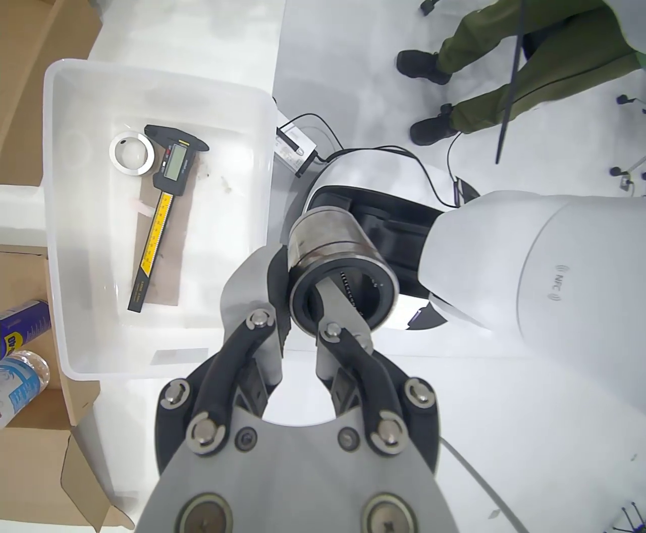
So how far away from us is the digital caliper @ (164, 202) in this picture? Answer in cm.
29.4 centimeters
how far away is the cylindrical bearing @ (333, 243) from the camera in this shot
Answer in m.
0.124 meters
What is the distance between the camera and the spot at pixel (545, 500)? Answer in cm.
219.2 centimeters
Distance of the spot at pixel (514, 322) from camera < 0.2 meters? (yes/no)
no
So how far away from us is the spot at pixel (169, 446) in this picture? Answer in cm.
6.2 centimeters
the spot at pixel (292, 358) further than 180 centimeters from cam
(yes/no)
no
